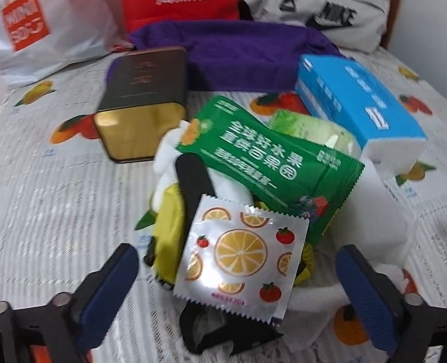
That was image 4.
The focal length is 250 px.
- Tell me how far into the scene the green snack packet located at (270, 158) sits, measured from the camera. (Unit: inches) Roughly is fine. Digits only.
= 6
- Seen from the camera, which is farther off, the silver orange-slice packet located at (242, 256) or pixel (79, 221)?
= pixel (79, 221)
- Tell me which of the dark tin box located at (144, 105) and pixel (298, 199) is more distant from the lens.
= dark tin box located at (144, 105)
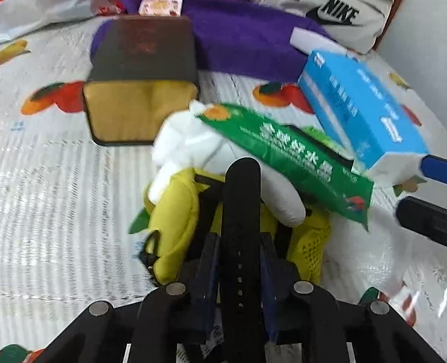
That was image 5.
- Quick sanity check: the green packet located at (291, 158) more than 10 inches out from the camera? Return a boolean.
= False
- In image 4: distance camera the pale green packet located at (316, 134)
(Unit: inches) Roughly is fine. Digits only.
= 6
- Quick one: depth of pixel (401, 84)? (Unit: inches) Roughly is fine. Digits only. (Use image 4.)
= 14
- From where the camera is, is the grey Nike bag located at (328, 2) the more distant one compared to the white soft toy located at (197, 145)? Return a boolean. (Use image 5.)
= True
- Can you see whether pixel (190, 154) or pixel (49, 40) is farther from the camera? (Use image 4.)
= pixel (49, 40)
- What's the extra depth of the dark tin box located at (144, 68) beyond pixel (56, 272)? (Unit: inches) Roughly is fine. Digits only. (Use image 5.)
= 1
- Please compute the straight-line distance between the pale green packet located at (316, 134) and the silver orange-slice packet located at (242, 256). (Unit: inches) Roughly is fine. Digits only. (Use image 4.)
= 4
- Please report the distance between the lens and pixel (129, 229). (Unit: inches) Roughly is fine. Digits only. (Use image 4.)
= 7
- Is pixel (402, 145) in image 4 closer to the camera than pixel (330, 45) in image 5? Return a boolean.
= True
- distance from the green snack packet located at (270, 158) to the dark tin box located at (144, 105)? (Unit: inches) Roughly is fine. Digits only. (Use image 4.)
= 4
